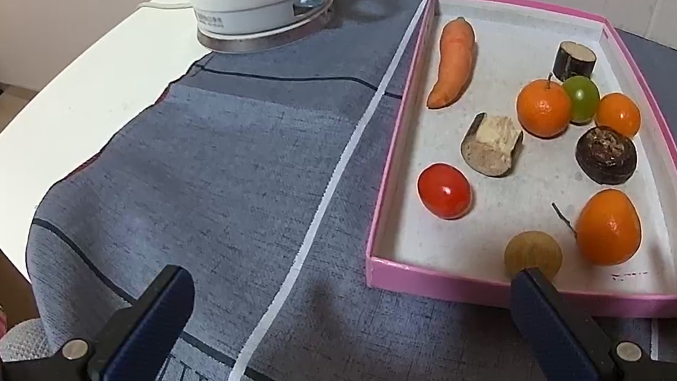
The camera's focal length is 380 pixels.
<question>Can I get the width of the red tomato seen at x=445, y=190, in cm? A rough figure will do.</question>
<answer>About 3 centimeters.</answer>
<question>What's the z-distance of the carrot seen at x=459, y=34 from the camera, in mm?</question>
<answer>About 284 millimeters.</answer>
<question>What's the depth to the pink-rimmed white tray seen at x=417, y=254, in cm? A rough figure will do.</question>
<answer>About 19 centimeters.</answer>
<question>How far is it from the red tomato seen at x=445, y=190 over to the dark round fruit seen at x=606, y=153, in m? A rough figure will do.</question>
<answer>About 0.11 meters.</answer>
